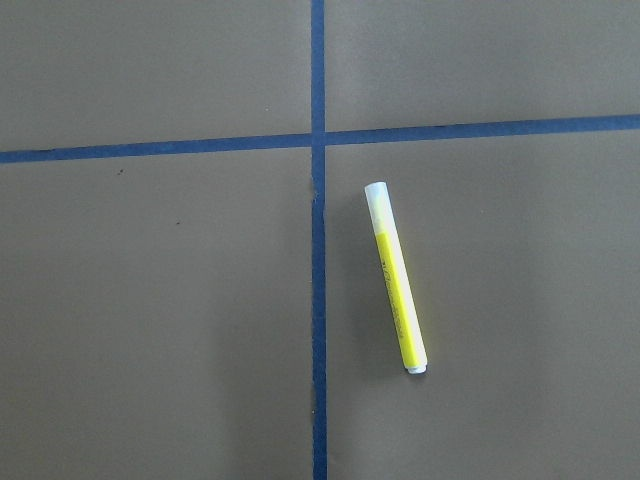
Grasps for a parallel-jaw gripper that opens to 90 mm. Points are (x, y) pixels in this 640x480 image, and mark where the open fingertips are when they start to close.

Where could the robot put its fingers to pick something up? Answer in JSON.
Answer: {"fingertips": [[369, 281], [422, 270]]}

